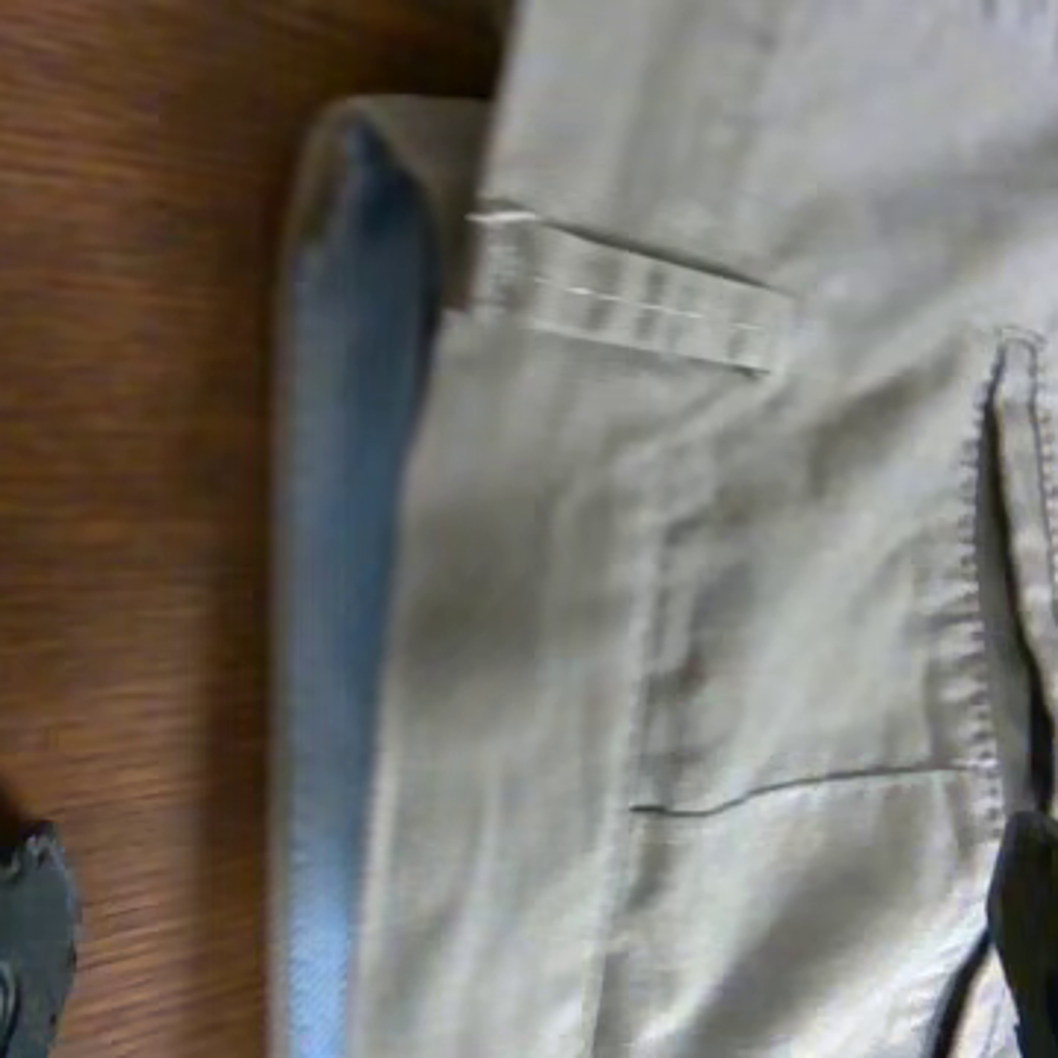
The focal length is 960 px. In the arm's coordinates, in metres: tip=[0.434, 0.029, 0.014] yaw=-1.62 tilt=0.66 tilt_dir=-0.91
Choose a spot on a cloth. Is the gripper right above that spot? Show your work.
Cloth: pixel (941, 471)
Spot straight below the gripper: (419, 792)
Gap right in the picture ≈ 0.102 m
Gap up in the picture ≈ 0.042 m
Picture right, in the arm's axes = (cos(yaw), sin(yaw)) = (cos(-1.62), sin(-1.62)) = (-0.049, -0.999)
Picture up, in the arm's axes = (-sin(yaw), cos(yaw)) = (0.999, -0.049)
Move = gap right · picture right + gap up · picture up = 0.102 · (-0.049, -0.999) + 0.042 · (0.999, -0.049) = (0.037, -0.104) m
Target = tip + move = (0.434, 0.029) + (0.037, -0.104) = (0.471, -0.075) m
Distance to move = √(0.037² + (-0.104)²) = 0.110 m
Lined up (within 0.02 m)? 0.110 ≥ 0.02, so no
